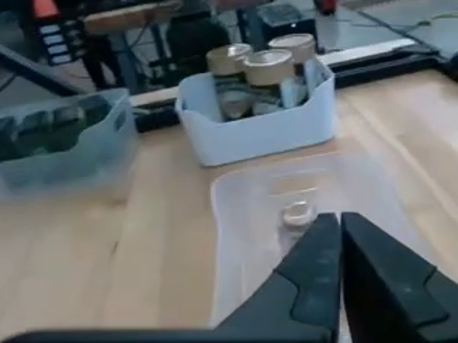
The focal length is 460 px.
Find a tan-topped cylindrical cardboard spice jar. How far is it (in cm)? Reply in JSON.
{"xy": [269, 65], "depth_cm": 57.4}
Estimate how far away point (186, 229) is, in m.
0.471
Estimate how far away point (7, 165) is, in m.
0.561
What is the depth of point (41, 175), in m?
0.572
